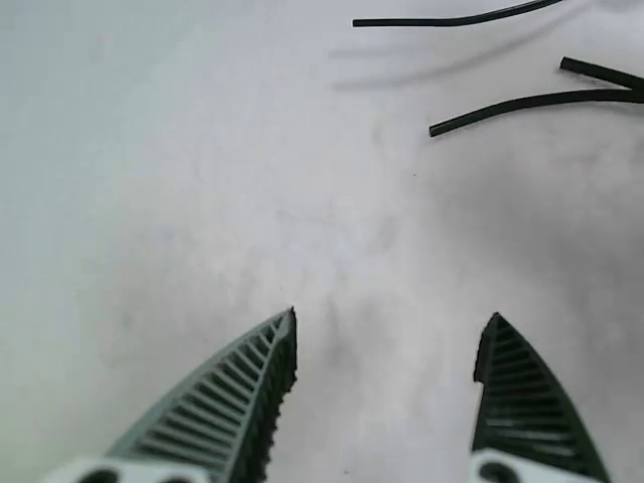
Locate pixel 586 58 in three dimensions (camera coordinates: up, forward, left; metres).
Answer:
(0.068, 0.175, -0.105)

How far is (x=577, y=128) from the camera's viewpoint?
0.552 ft

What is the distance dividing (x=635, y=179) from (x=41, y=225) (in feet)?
0.780

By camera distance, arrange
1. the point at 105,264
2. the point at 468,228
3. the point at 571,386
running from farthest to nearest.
the point at 105,264
the point at 468,228
the point at 571,386

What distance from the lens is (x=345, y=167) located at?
18.3 centimetres

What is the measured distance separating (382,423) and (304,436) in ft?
0.088

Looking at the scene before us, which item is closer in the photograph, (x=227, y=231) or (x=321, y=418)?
(x=321, y=418)

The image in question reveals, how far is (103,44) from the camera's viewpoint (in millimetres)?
229

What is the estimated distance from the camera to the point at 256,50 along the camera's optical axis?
209 millimetres

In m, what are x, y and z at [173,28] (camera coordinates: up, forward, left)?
(0.100, 0.223, 0.067)

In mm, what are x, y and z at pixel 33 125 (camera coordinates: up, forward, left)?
(54, 224, 136)

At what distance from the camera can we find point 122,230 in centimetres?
19.6

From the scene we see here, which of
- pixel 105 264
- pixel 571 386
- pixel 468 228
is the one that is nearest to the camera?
pixel 571 386

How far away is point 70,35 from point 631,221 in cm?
26.4

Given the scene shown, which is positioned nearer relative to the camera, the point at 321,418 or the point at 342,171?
the point at 321,418

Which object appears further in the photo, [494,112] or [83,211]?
[83,211]

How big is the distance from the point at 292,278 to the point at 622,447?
0.386 ft

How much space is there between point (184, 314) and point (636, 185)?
17.0cm

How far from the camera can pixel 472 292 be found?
159 millimetres

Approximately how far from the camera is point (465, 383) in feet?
0.495

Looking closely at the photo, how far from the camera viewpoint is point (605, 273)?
0.152m

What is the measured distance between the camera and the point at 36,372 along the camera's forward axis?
0.602 ft

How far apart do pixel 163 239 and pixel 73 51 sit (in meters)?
0.119
